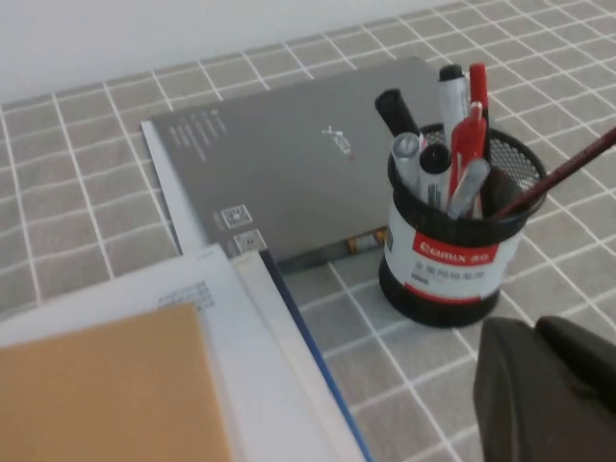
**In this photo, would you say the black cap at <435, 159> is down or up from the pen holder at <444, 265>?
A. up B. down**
A

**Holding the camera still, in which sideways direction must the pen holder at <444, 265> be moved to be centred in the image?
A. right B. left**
B

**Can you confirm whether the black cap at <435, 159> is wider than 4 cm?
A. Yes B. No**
B

